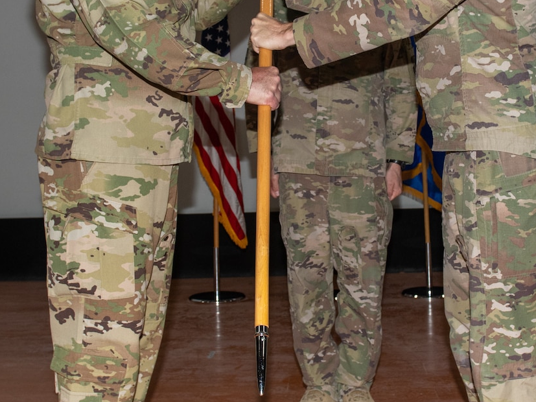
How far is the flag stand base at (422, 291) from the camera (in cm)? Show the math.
Endpoints: (401, 292), (443, 292)
Actual size: about 24.2 cm
Apparent size = 443 - 401 = 42 px
Focal length: about 920 px
Distance from the camera = focal length * actual size / apparent size = 920 * 24.2 / 42 = 530.1 cm
